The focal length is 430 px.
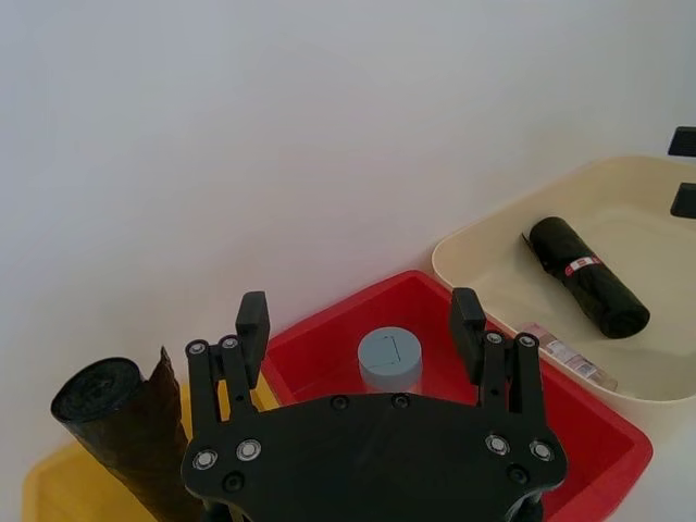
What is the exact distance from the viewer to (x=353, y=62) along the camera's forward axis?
0.33m

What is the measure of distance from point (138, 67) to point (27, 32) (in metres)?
0.05

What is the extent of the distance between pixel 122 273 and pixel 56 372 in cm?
9.1

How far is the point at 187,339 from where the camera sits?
0.36 metres

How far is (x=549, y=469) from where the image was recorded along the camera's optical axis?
95mm

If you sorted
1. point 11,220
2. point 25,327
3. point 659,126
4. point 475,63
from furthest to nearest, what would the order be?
1. point 659,126
2. point 475,63
3. point 25,327
4. point 11,220

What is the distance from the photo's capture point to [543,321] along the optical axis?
445 mm

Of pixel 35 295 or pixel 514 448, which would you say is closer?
pixel 514 448

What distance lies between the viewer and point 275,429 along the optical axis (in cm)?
10.6

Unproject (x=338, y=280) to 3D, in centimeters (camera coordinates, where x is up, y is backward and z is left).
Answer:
(-1.3, -41.2, 0.9)

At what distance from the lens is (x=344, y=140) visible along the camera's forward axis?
352 mm

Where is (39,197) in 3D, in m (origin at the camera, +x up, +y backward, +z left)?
(0.043, -0.265, 0.193)

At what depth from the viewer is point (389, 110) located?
1.179ft

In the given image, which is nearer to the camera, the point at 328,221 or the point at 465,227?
the point at 328,221

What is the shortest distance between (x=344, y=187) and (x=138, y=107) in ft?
0.55

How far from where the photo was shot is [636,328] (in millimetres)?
403

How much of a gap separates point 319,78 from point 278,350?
0.23 meters

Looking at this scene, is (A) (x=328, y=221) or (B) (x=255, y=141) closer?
(B) (x=255, y=141)

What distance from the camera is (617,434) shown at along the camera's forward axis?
0.887 ft

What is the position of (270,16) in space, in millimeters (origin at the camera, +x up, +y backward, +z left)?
(166, -284, 52)

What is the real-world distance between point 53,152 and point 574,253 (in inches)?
18.60

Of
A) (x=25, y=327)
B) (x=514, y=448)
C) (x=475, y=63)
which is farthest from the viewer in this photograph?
(x=475, y=63)
